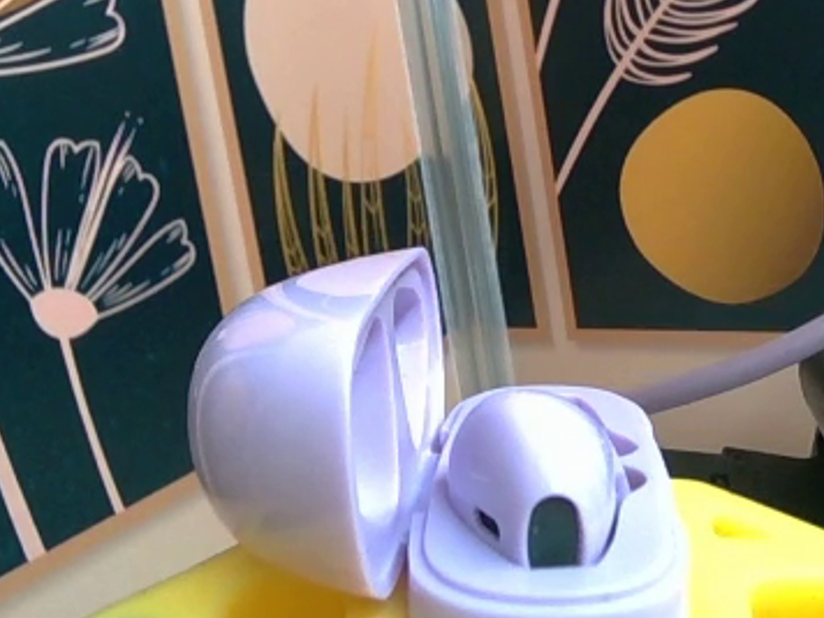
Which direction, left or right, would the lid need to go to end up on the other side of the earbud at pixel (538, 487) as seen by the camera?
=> right
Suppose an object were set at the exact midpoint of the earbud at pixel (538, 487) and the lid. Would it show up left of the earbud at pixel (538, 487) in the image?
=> yes
